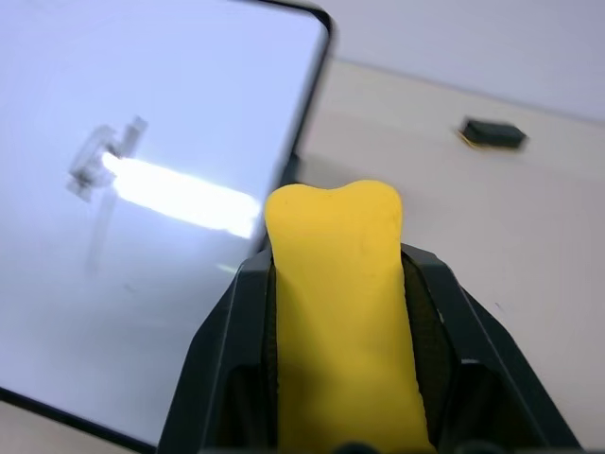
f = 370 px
The camera is separated from the point at <300, 226> by 0.092 m.
The actual distance between the point at <300, 226> and the point at <354, 297> is close to 0.022 m.
Seen from the camera, the point at <508, 394> lies at a depth of 0.057 m.
Along the camera's viewing axis, the point at <389, 430> is 0.073 m out.
Going straight from the point at <368, 385> to the point at <456, 281> covers 0.028 m.
A straight line from the point at <508, 394> to the point at <389, 430> would be 0.026 m long.
Comparing the point at <371, 190> with the point at <368, 385>, the nearer to the camera is the point at <368, 385>.
